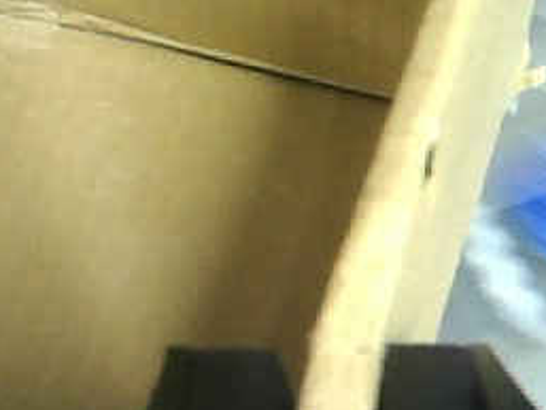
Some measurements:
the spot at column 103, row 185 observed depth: 33 cm
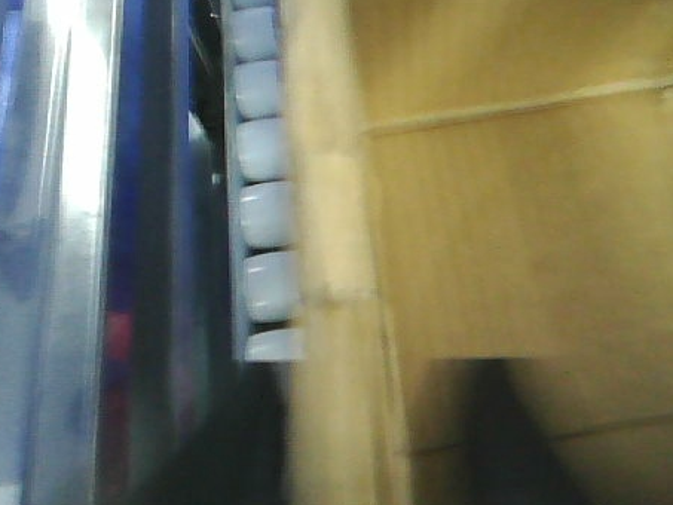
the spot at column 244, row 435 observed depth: 9 cm
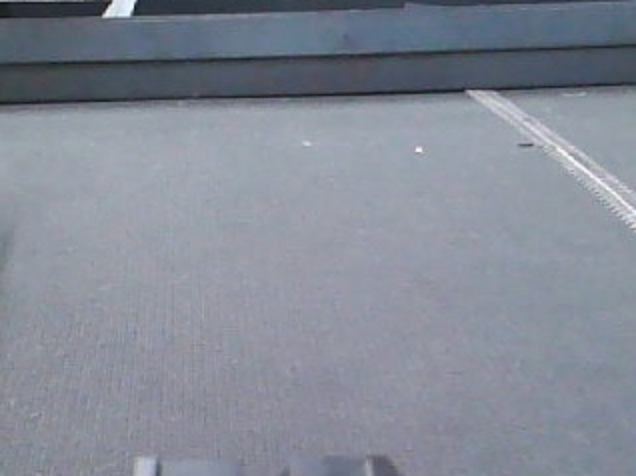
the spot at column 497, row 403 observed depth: 45 cm
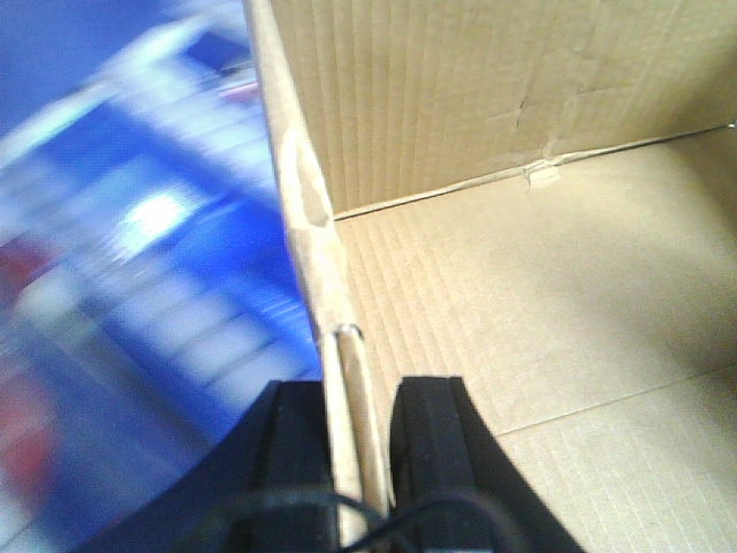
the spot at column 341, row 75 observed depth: 26 cm
